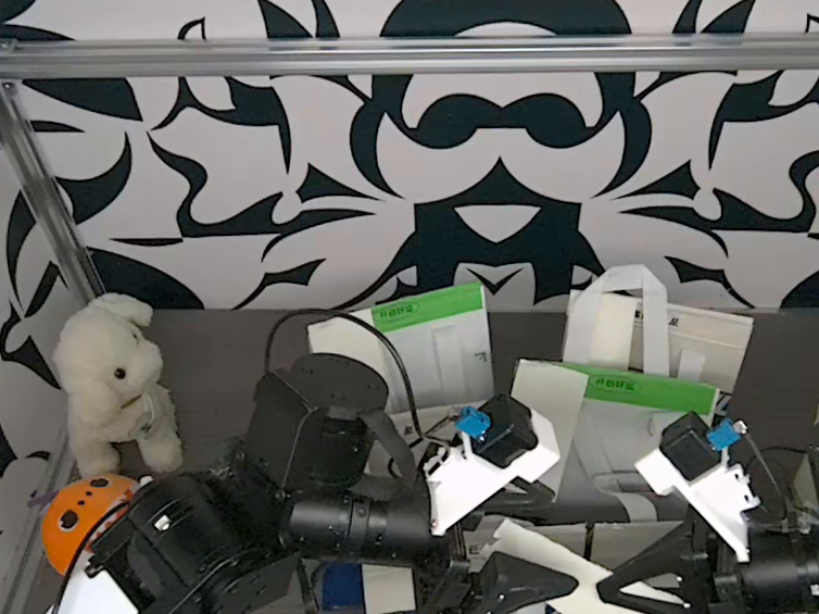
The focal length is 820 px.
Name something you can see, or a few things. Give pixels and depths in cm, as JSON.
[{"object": "white blue back right bag", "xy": [619, 317], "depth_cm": 89.4}, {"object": "white plush rabbit toy", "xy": [112, 366], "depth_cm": 92.9}]
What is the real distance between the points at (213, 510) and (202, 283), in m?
0.861
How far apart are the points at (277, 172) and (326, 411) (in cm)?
76.0
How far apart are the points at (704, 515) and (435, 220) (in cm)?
75.1
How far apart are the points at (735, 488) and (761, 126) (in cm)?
70.4
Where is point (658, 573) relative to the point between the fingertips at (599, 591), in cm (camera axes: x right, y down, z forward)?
3.4, -2.0, -3.5
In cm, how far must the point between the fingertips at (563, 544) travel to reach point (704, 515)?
10.1
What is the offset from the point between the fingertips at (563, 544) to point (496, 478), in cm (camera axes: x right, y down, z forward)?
-5.0, -5.4, -8.7
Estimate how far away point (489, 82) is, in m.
1.008
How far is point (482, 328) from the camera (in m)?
0.930
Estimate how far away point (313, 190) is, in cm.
112.9
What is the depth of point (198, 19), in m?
0.944
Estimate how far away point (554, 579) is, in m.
0.521
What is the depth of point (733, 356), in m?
0.876
